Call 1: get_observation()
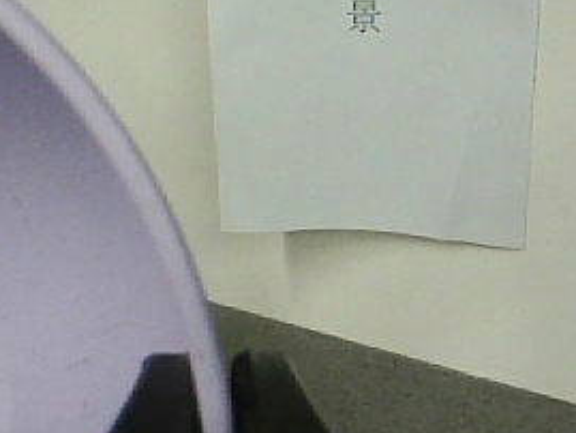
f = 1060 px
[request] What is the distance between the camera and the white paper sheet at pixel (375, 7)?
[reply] approx. 67.0 centimetres
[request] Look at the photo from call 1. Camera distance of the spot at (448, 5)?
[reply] approx. 65.5 centimetres
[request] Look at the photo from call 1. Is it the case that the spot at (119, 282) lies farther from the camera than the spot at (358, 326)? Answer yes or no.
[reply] no
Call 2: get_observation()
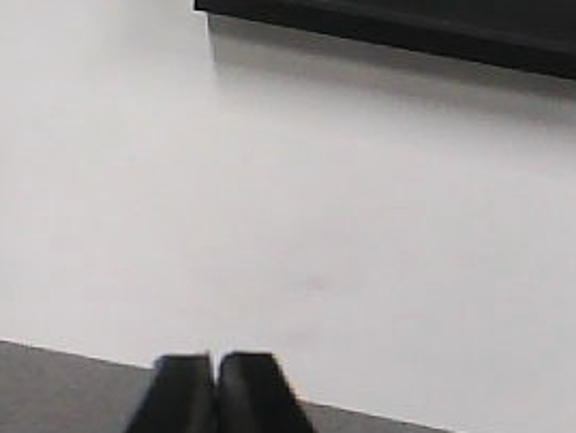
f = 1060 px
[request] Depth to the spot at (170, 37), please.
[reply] approx. 77.7 centimetres
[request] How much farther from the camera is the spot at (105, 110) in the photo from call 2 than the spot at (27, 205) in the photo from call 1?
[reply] 64.3 centimetres
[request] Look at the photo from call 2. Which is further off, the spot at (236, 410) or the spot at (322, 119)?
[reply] the spot at (322, 119)
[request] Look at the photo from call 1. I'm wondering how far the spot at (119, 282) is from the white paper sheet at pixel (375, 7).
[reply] approx. 54.7 centimetres
